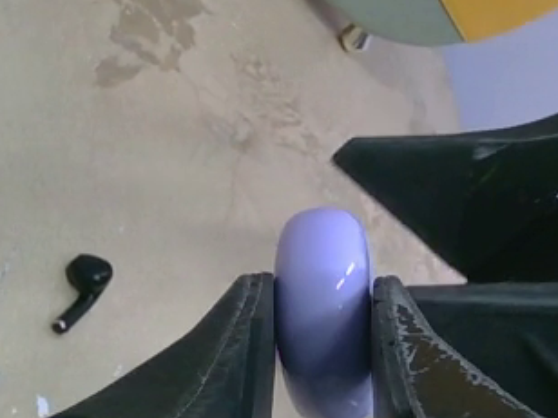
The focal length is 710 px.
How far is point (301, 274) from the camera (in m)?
0.140
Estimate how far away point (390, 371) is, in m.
0.095
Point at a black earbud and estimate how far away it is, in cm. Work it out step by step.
Location: (87, 274)
Edge pixels: (58, 333), (96, 257)
Apparent span = √((96 - 58)² + (333 - 257)²) = 85 px
Real span ≈ 3.1 cm
Depth = focal length · real span / apparent span = 710 · 3.1 / 85 = 25.9 cm
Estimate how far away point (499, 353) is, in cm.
17.1
